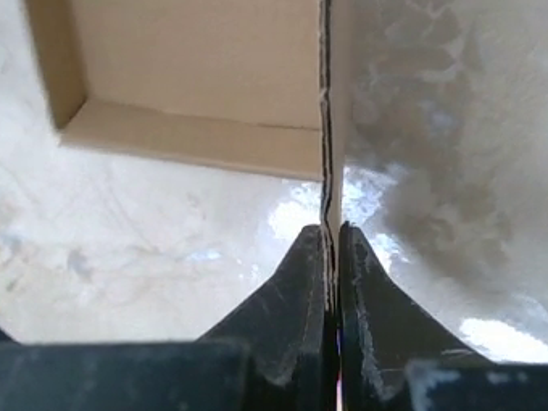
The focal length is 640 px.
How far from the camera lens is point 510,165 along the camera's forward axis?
280mm

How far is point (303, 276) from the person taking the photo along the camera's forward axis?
10.7cm

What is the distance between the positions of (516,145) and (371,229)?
81 mm

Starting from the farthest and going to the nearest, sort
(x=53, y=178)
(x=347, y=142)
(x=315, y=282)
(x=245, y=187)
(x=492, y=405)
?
(x=53, y=178)
(x=245, y=187)
(x=347, y=142)
(x=315, y=282)
(x=492, y=405)

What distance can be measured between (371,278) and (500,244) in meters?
0.199

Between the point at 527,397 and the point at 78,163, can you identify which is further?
the point at 78,163

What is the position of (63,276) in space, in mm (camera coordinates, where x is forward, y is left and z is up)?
(414, 130, -43)

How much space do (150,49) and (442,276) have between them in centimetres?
17.1

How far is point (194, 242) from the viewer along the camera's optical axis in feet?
1.199

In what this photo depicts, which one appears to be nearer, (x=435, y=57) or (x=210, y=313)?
(x=435, y=57)

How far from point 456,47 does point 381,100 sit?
0.045 metres

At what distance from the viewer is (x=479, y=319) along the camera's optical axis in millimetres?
289

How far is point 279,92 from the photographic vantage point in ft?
0.933

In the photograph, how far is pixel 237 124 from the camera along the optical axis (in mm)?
300

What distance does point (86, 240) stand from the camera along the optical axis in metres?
0.404

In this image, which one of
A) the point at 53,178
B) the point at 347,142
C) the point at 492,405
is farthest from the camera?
the point at 53,178

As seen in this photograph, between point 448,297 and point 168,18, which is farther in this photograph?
point 448,297

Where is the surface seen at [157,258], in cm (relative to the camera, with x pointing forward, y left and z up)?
(37.8, 6.7, -3.0)

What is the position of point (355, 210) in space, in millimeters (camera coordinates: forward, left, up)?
(317, -41, -2)

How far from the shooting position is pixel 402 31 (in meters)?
0.302

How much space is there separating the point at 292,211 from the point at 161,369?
0.988ft

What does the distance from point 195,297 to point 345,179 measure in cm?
11.3

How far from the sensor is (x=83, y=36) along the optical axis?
0.291m
